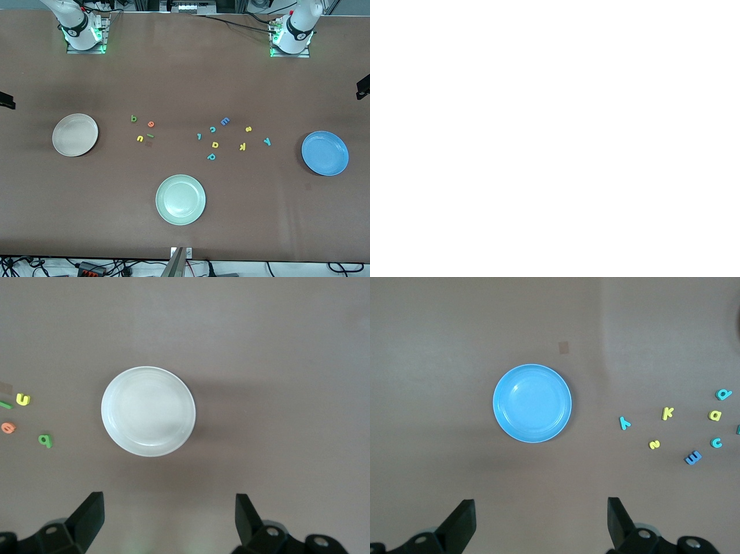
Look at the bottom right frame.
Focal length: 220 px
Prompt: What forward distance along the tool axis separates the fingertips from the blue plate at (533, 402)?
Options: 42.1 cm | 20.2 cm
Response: 42.1 cm

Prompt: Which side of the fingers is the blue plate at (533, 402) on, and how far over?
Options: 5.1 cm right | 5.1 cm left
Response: 5.1 cm left

